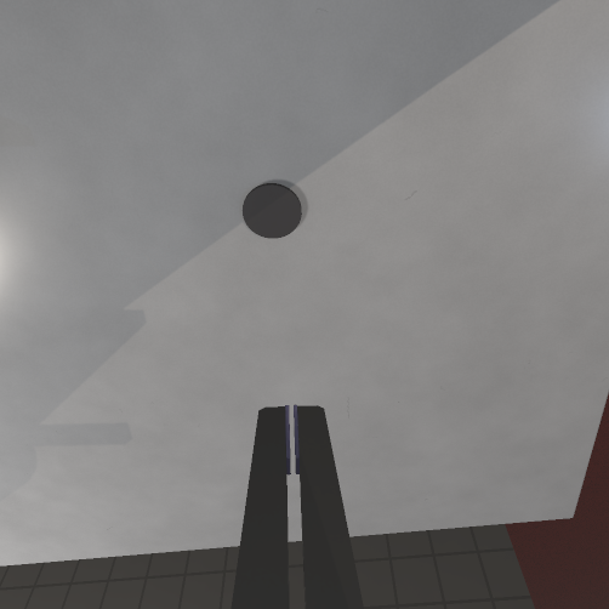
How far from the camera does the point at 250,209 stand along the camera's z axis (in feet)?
0.67

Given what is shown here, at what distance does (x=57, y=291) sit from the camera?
0.23 m

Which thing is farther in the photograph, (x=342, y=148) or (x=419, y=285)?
(x=419, y=285)

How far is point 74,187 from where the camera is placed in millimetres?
198

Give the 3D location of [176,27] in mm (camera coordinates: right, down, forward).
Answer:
(-44, -95, 164)

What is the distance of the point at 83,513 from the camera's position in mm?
347

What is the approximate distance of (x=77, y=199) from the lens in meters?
0.20

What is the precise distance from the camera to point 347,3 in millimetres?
160

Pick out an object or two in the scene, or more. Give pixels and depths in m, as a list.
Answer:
- coin [272, 210]: 0.204 m

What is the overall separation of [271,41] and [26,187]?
117mm

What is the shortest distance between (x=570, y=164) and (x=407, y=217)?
67 millimetres

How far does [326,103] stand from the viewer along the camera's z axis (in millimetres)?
180

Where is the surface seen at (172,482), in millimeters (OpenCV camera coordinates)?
(-88, 118, 325)

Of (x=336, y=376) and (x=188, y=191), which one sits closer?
(x=188, y=191)

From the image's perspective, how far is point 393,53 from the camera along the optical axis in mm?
170

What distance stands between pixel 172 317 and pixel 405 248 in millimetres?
117

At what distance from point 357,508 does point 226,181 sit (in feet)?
0.83
